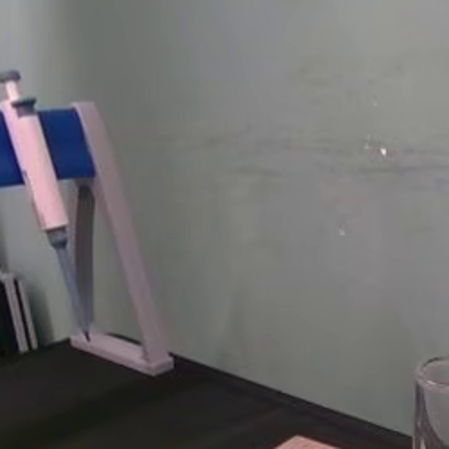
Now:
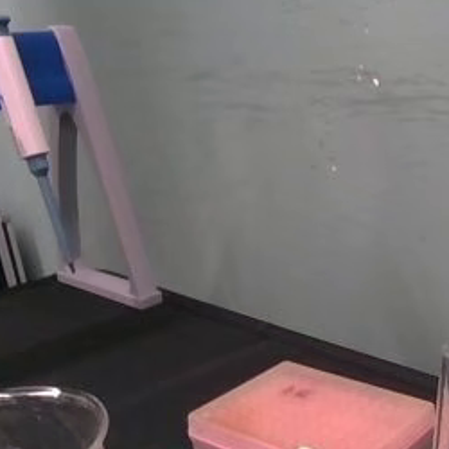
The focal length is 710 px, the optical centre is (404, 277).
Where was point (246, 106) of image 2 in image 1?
[258, 172]
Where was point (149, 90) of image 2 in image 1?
[163, 155]
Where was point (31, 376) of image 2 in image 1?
[48, 448]
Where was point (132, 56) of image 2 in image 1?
[147, 122]
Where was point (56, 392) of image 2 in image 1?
out of view
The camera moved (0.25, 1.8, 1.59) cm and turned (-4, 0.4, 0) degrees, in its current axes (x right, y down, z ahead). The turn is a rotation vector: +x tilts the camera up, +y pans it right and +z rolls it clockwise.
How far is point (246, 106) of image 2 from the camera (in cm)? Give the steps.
Match in image 1: (258, 172)
Lens distortion: small
Corrected for the turn = (258, 172) rotated by (4, -0.4, 0) degrees = (251, 121)
Disparity in y = 121 − 106 = 15 px
Pixels from centre = 121 − 277 = -156 px
Depth = (focal length × move down − pixels from centre × move ahead) ÷ disparity = (710 × 1.8 − (-156) × 1.59) ÷ 15 = (1278 − (-248.04)) ÷ 15 = 1526.04 ÷ 15 = 101.7 cm
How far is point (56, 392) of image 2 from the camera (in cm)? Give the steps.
Match in image 1: out of view, so can't triangulate
Depth ≈ 28.9 cm
